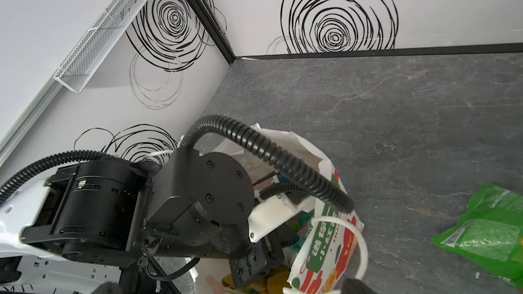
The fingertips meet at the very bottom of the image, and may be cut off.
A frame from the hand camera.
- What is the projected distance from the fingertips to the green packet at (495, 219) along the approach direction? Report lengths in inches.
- Approx. 7in
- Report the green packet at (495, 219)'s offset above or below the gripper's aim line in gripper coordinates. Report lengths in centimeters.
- Down: 10cm
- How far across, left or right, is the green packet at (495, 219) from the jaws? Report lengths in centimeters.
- Right: 33cm
